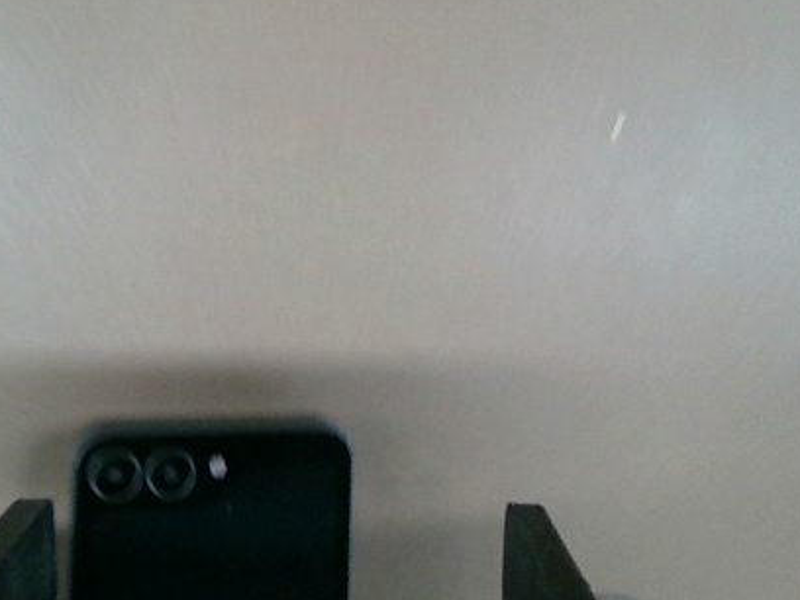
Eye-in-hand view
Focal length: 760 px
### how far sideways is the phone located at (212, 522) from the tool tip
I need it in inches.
left 0.7 in

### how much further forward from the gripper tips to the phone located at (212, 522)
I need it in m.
around 0.014 m

